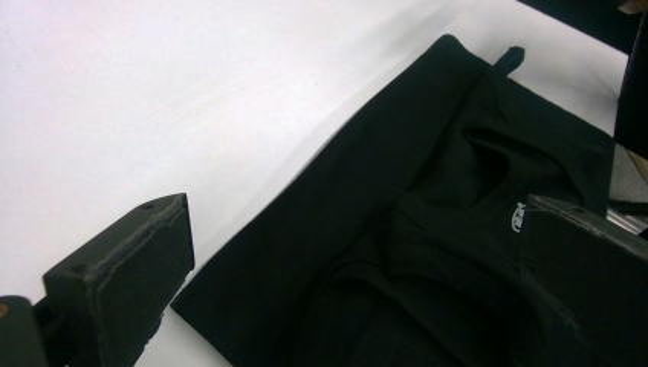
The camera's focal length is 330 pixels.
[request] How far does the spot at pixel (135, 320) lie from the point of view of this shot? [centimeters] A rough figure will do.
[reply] 6 centimeters
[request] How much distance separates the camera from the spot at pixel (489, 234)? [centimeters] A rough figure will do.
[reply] 22 centimeters
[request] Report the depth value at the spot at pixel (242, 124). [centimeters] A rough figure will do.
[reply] 24 centimeters
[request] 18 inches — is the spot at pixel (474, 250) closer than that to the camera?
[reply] Yes
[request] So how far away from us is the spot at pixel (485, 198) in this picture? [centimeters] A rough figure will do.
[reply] 24 centimeters
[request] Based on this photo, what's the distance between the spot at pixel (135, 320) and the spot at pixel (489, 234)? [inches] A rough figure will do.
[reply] 8 inches
